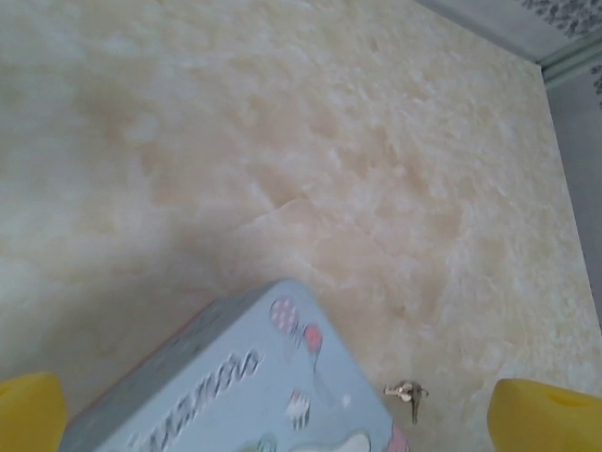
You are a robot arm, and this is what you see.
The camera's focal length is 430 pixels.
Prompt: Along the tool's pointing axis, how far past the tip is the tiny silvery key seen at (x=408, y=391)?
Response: 0.19 m

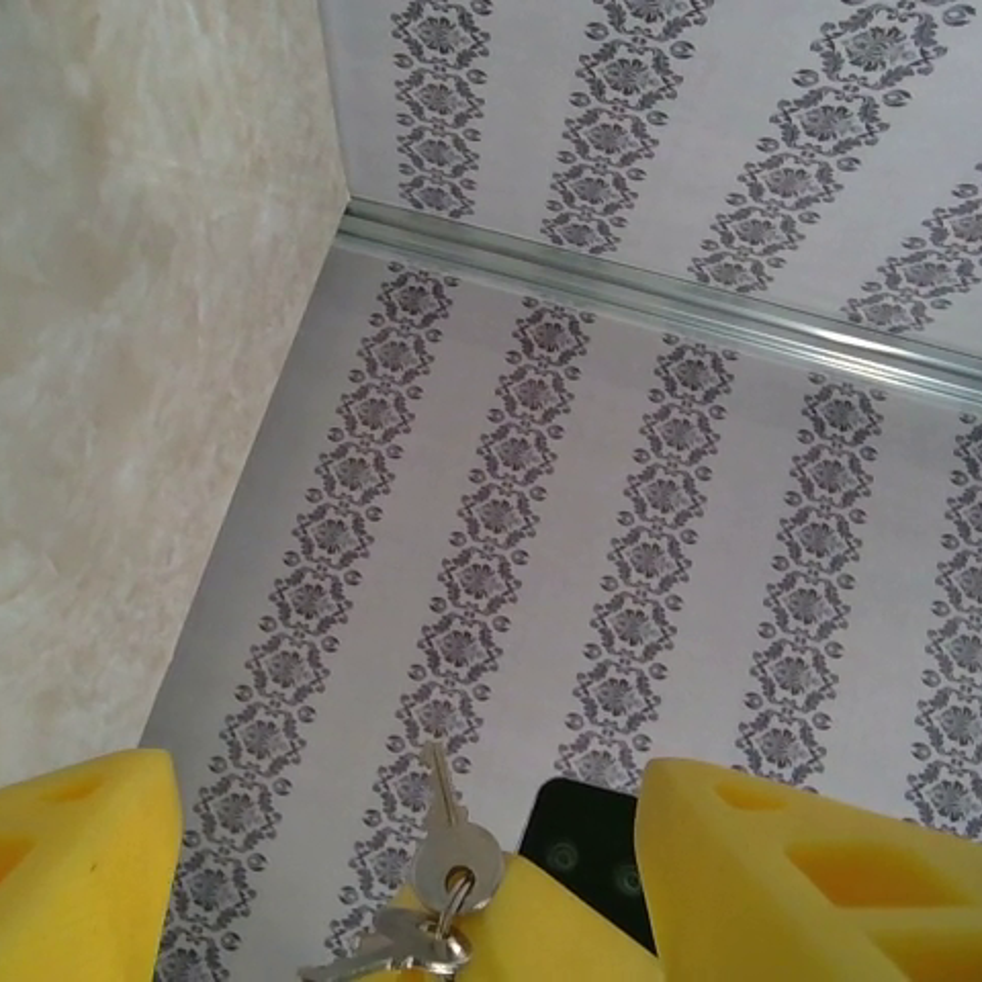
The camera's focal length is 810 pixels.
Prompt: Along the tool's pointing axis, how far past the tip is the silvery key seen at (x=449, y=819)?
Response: 0.02 m

